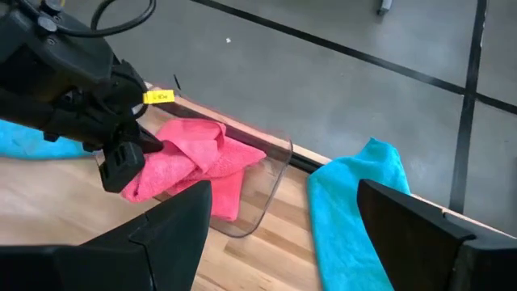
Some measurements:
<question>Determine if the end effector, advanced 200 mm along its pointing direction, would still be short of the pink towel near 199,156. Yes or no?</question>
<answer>yes</answer>
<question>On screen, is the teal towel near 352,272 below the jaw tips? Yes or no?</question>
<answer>Yes.</answer>
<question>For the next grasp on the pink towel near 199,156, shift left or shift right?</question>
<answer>Left for the pink towel near 199,156.</answer>
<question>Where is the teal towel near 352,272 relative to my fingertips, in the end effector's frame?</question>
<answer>Move 128 mm right, 270 mm down and 215 mm forward.</answer>
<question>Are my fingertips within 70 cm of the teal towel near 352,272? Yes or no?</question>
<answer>yes</answer>
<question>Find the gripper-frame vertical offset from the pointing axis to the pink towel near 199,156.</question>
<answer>For the arm to point straight at the pink towel near 199,156, its up/down shift in the gripper frame is 114 mm down.</answer>
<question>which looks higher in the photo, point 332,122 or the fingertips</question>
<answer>In the photo, point 332,122 appears higher than the fingertips.</answer>
